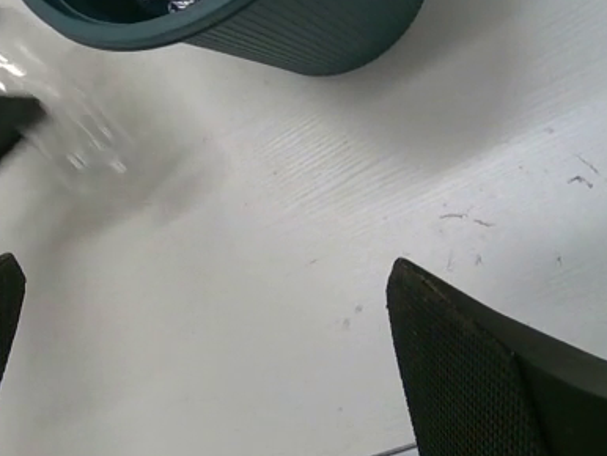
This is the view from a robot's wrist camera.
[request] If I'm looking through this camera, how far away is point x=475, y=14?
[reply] From where the picture was taken, point x=475, y=14 is about 0.46 m away.
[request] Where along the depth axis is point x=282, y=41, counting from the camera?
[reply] Seen from the camera, point x=282, y=41 lies at a depth of 0.35 m.
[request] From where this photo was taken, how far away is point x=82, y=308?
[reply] From the viewpoint of this photo, point x=82, y=308 is 0.61 m away.
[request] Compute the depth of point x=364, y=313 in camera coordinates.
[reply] In this image, the depth of point x=364, y=313 is roughly 0.50 m.
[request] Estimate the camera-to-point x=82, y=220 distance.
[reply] Point x=82, y=220 has a depth from the camera of 0.61 m.
